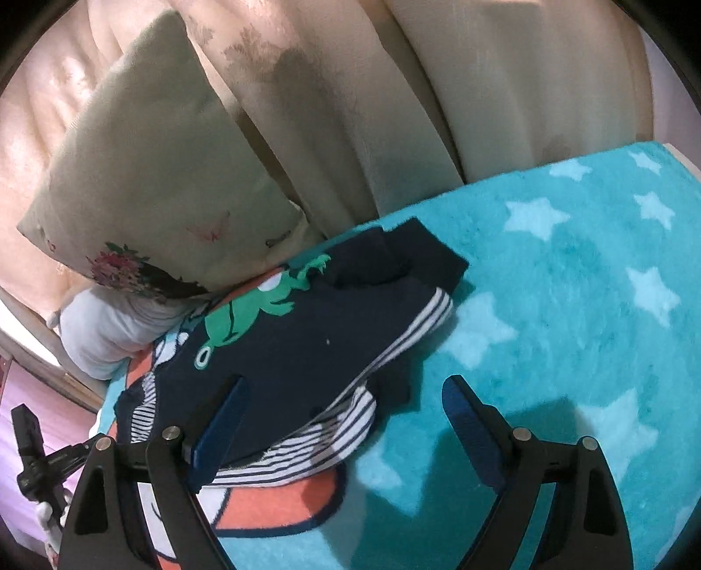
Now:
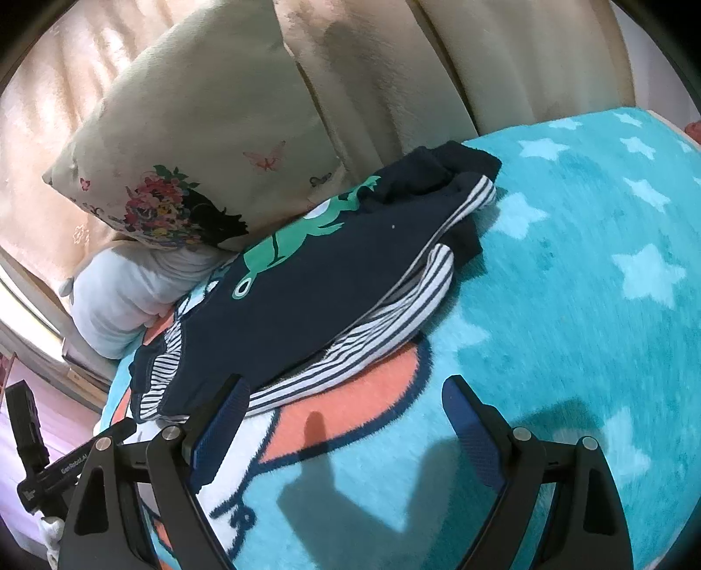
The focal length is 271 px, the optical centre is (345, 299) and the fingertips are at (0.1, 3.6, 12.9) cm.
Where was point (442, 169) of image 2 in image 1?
[395, 263]
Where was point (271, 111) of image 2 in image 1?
[208, 181]
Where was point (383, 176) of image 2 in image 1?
[333, 258]
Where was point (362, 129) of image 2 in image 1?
[324, 181]
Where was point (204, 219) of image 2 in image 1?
[163, 284]
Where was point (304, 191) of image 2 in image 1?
[259, 254]
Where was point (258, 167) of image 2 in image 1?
[204, 240]
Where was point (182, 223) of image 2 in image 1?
[143, 286]
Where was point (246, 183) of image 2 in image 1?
[194, 255]
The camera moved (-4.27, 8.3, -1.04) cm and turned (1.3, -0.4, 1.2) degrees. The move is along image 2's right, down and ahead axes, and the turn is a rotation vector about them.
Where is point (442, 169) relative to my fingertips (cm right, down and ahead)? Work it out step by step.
In image 1: (395, 263)
Lens distortion: too large to triangulate
Depth by eye ≈ 18.8 cm
Right of the camera ≈ 7.8 cm
Down from the camera ≈ -10.4 cm
From the fingertips = (right, down, depth) - fingertips = (7.8, -10.4, 18.8) - (0.1, 3.6, 12.9) = (7.7, -14.0, 5.9) cm
Between the fingers? no
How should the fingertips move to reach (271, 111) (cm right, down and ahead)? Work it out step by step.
In image 1: (208, 181)
Lens distortion: too large to triangulate
Depth by eye ≈ 19.2 cm
Right of the camera ≈ -6.6 cm
Down from the camera ≈ -16.8 cm
From the fingertips = (right, down, depth) - fingertips = (-6.6, -16.8, 19.2) - (0.1, 3.6, 12.9) = (-6.7, -20.4, 6.3) cm
Between the fingers? no
